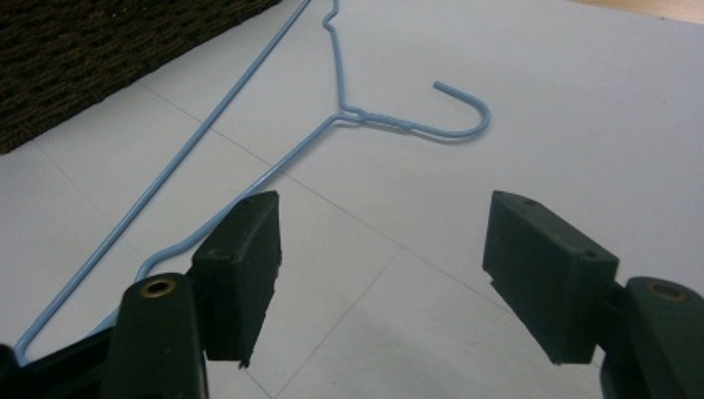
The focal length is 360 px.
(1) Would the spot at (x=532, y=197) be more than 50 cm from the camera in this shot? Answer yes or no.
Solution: no
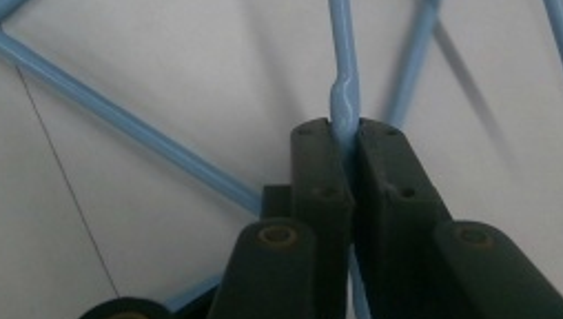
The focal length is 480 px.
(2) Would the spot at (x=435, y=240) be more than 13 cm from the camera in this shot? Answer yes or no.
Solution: no
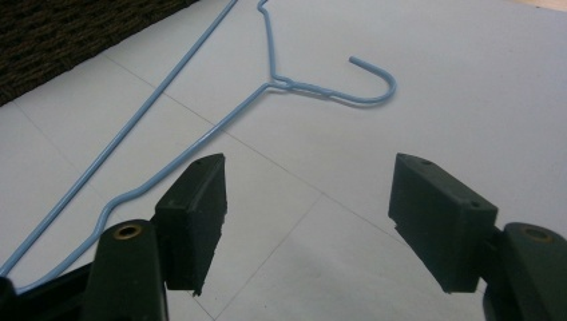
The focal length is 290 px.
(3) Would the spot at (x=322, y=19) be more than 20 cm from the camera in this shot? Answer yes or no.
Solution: yes
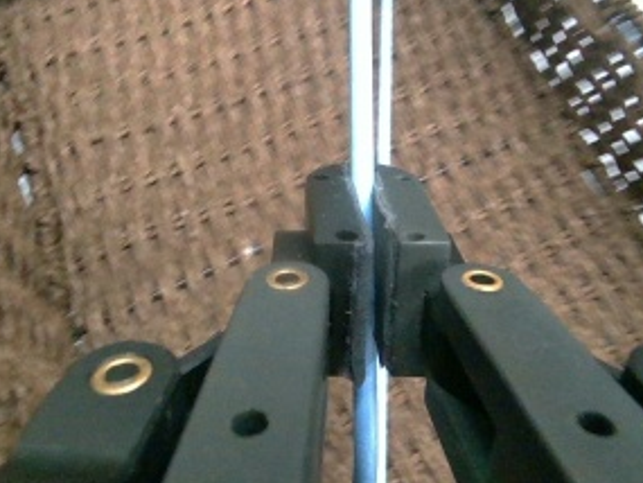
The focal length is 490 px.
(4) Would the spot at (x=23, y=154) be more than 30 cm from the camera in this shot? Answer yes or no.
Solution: no
